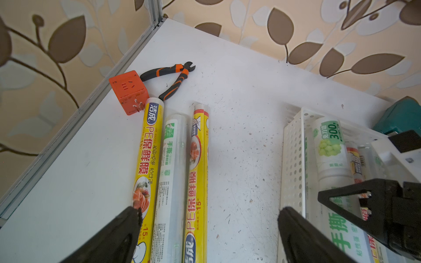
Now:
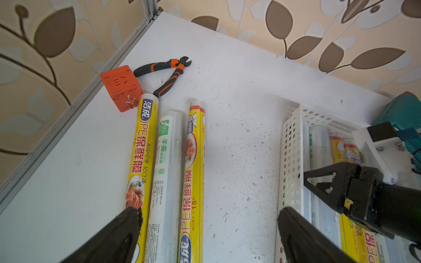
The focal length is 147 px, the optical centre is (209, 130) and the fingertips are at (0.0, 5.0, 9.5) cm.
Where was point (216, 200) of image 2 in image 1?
[219, 201]
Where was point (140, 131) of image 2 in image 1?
[146, 133]
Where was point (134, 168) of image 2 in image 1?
[141, 169]
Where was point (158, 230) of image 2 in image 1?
[164, 229]
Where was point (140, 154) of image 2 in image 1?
[146, 156]
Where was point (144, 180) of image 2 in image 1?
[150, 180]
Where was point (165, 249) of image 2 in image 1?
[171, 248]
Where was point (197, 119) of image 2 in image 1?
[201, 122]
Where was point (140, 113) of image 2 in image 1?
[147, 117]
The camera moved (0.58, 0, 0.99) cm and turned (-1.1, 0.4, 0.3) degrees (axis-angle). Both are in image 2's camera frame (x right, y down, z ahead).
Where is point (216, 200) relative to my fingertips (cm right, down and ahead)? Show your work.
Match in image 1: (219, 201)
Lens distortion: small
Without the rotation = (219, 201) rotated by (1.1, -0.4, -0.3) degrees = (218, 197)
Disparity in y = 197 - 200 = -3 px, too small to triangulate
Depth ≈ 29.6 cm
Right of the camera ≈ 1.3 cm
Down from the camera ≈ 13.1 cm
Offset = (right, down, depth) - fingertips = (1.3, 13.1, 29.6) - (0.0, 5.0, 9.5) = (1.3, 8.1, 20.1) cm
Between the fingers? no
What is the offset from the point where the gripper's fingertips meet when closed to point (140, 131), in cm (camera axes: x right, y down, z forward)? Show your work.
Match in image 1: (146, 133)
Lens distortion: small
Without the rotation = (146, 133) rotated by (1.1, -0.4, -0.3) degrees = (145, 131)
Disparity in x = 145 - 140 = 5 px, too small to triangulate
Depth ≈ 28.5 cm
Right of the camera ≈ -13.5 cm
Down from the camera ≈ 0.1 cm
Offset = (right, down, depth) - fingertips = (-13.5, 0.1, 28.5) - (0.0, 5.0, 9.5) = (-13.5, -4.9, 19.0) cm
Between the fingers? no
